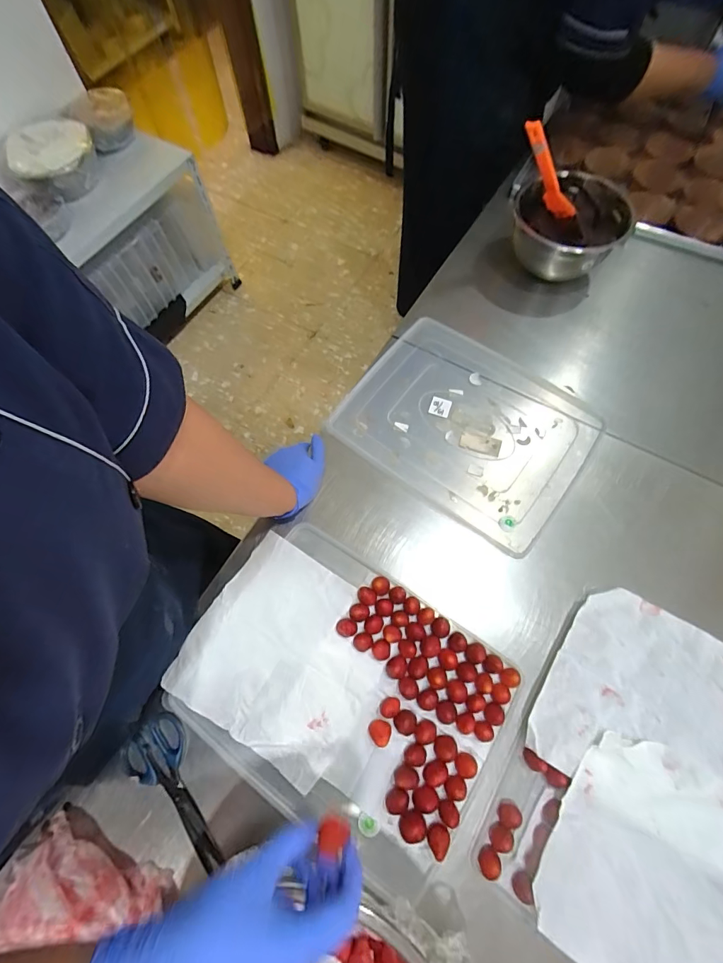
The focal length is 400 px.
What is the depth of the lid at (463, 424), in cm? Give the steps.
Opposite edges: (369, 368), (565, 495)
Actual span ≈ 36.4 cm
Apparent span = sqrt((565 - 369)^2 + (495 - 368)^2) = 234 px
Distance = focal length * actual span / apparent span = 400 * 36.4 / 234 = 62.2 cm
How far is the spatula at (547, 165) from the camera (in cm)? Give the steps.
Opposite edges: (526, 121), (564, 219)
Actual span ≈ 16.2 cm
Apparent span = sqrt((564 - 526)^2 + (219 - 121)^2) = 105 px
Distance = focal length * actual span / apparent span = 400 * 16.2 / 105 = 61.7 cm
